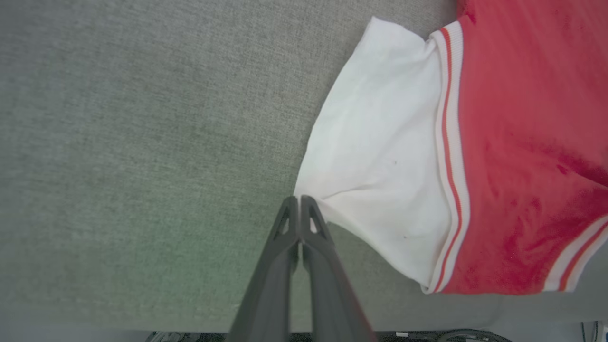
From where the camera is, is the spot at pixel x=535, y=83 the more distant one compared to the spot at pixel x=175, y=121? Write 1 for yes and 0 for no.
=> 1
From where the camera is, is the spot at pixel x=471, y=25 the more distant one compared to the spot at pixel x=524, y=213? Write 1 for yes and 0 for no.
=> 0
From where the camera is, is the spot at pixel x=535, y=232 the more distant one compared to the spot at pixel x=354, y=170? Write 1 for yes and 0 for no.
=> 1
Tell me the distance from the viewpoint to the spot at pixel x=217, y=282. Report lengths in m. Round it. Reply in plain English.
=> Somewhere near 0.11 m.
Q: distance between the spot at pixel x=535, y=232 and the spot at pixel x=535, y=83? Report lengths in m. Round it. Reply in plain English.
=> Estimated: 0.11 m.
